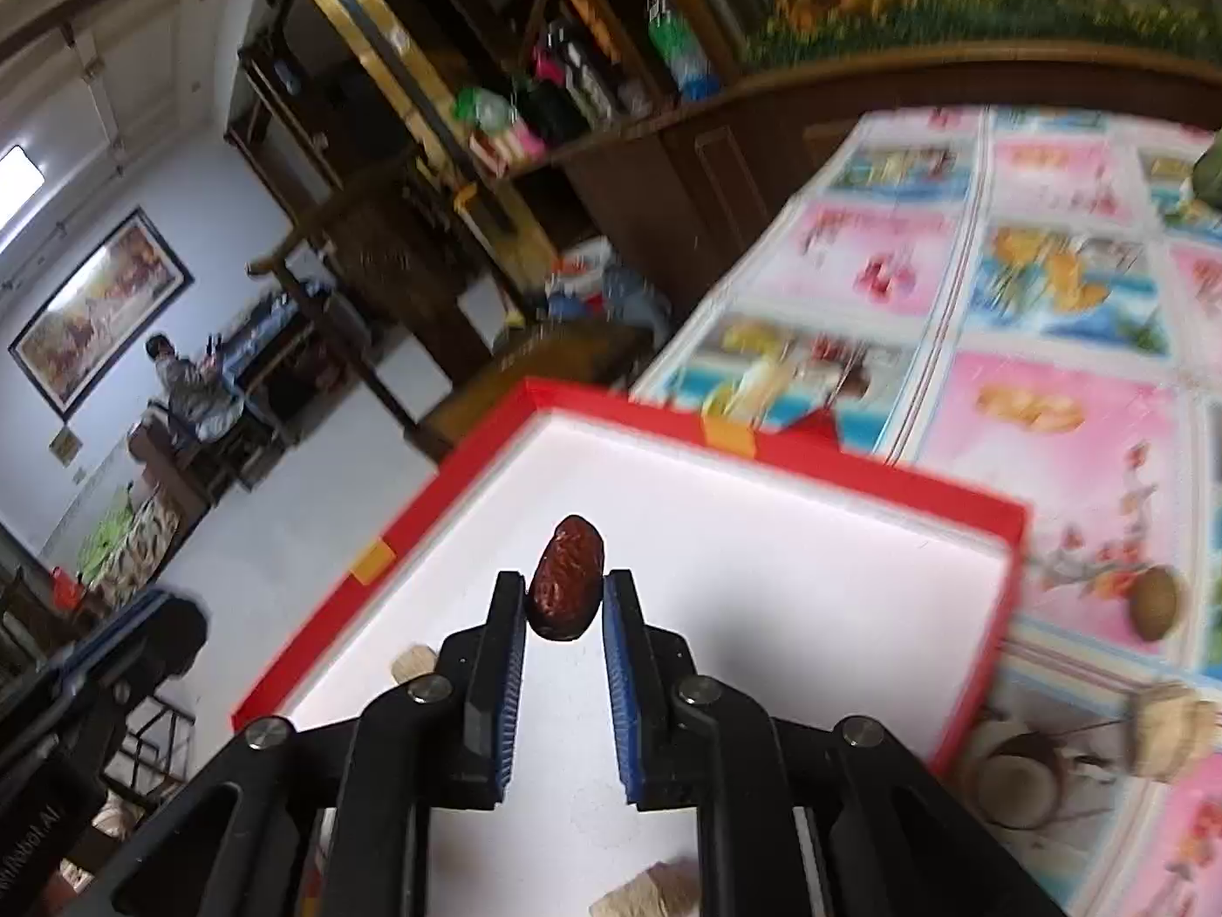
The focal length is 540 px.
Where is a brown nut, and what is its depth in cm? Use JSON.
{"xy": [567, 585], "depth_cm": 12.3}
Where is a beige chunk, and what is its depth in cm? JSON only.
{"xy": [654, 900], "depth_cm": 10.6}
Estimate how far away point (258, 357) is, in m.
3.121
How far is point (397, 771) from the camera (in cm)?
6.0
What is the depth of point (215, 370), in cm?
306.5
